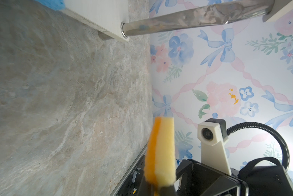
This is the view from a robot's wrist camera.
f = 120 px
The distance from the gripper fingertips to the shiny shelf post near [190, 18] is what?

24.3 centimetres

